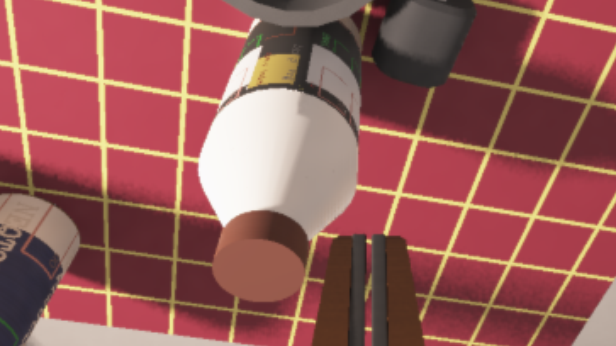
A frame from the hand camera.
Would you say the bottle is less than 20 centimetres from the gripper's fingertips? yes
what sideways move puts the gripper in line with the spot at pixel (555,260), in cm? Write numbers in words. thirteen centimetres right
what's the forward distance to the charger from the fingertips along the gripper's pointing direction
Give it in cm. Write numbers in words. eighteen centimetres
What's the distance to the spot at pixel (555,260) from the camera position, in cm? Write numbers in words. forty-one centimetres
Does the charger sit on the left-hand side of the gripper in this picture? no
